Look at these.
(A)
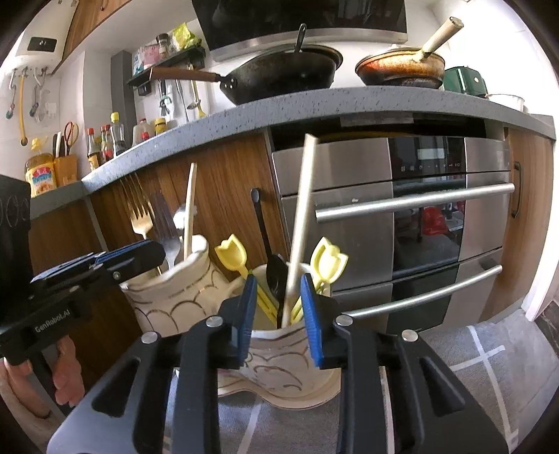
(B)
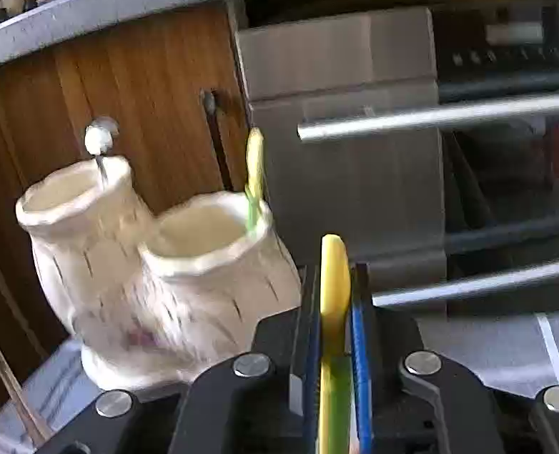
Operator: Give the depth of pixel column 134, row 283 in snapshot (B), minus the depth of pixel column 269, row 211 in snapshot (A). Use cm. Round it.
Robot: -12 cm
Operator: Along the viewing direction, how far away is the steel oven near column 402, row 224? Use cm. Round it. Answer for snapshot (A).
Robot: approximately 36 cm
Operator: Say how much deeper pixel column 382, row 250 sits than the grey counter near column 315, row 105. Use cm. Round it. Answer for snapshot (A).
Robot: approximately 10 cm
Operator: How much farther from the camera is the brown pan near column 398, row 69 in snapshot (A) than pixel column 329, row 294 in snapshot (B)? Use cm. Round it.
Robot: 29 cm
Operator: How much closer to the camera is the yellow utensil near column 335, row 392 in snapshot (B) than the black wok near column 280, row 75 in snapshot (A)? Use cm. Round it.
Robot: 32 cm
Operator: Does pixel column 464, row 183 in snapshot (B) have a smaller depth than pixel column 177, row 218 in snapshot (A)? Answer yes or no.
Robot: no
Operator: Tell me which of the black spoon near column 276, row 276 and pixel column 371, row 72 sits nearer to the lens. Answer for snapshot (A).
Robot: the black spoon near column 276, row 276
